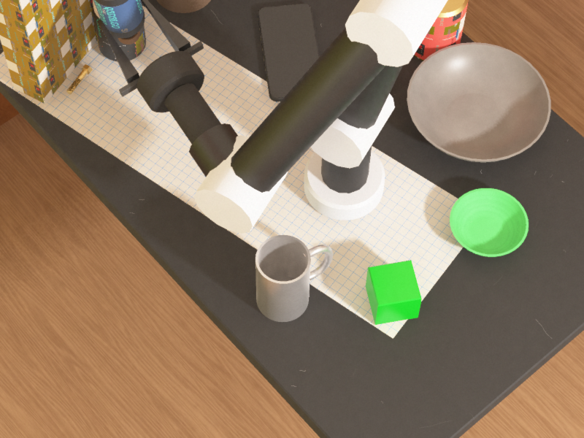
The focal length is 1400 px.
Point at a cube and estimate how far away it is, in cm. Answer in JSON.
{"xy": [393, 292], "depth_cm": 170.7}
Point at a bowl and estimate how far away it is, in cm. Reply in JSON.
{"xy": [479, 102], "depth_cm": 191.0}
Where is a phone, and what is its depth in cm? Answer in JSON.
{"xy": [287, 45], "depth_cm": 194.7}
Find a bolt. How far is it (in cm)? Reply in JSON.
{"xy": [79, 78], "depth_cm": 191.3}
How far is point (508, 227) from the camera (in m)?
1.811
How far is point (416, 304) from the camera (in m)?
1.714
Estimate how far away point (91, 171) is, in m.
1.852
